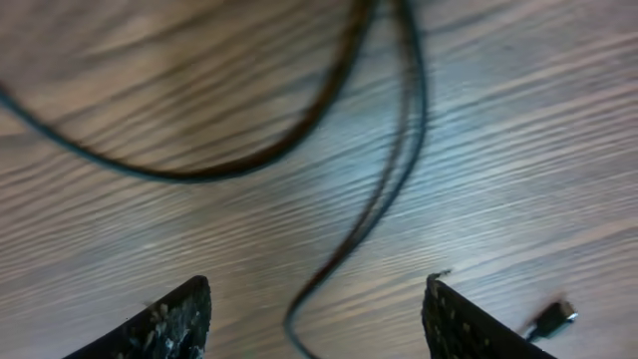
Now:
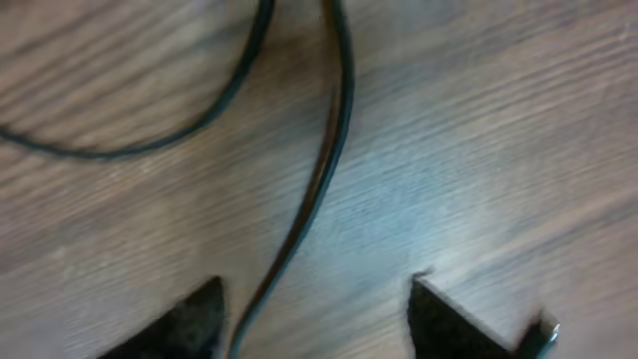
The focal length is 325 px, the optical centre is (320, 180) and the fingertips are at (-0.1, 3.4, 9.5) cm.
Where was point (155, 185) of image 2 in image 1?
[233, 198]
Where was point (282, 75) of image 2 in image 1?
[359, 111]
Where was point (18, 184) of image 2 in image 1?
[117, 196]
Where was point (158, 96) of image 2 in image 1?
[240, 130]
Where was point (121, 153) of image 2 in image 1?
[204, 174]
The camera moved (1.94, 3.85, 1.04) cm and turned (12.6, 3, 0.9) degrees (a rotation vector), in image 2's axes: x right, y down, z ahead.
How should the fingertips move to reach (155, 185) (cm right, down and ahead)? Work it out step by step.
In image 1: (233, 198)
Lens distortion: small
With the camera's turn undone = (233, 198) rotated by (-12.6, -3, -0.9) degrees = (212, 274)
Parallax in y = 274 - 185 = 89 px
Pixels from centre = 274 - 180 = 94 px
Depth = (focal length × move down - pixels from centre × move ahead) / parallax = (325 × 3.85 - 94 × 1.04) / 89 = (1251.25 - 97.76) / 89 = 1153.49 / 89 = 13.0 cm
Right of the camera = (x - centre x) × depth / focal length = (155 - 320) × 13.0 / 325 = -6.6 cm
Down from the camera = (y - centre y) × depth / focal length = (185 - 180) × 13.0 / 325 = 0.2 cm
From the fingertips = (right, down, depth) - fingertips = (-6.6, 0.2, 13.0) - (-0.1, 3.4, 9.5) = (-6.5, -3.2, 3.5) cm
Between the fingers? no
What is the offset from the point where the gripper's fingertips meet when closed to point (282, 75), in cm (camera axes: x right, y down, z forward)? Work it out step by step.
In image 1: (359, 111)
Lens distortion: small
With the camera's turn undone = (359, 111) rotated by (-12.6, -3, -0.9) degrees = (341, 183)
Parallax in y = 183 - 75 = 108 px
Pixels from centre = 183 - 180 = 3 px
Depth = (focal length × move down - pixels from centre × move ahead) / parallax = (325 × 3.85 - 3 × 1.04) / 108 = (1251.25 - 3.12) / 108 = 1248.13 / 108 = 11.6 cm
Right of the camera = (x - centre x) × depth / focal length = (282 - 320) × 11.6 / 325 = -1.4 cm
Down from the camera = (y - centre y) × depth / focal length = (75 - 180) × 11.6 / 325 = -3.7 cm
From the fingertips = (right, down, depth) - fingertips = (-1.4, -3.7, 11.6) - (-0.1, 3.4, 9.5) = (-1.3, -7.1, 2.1) cm
Between the fingers? no
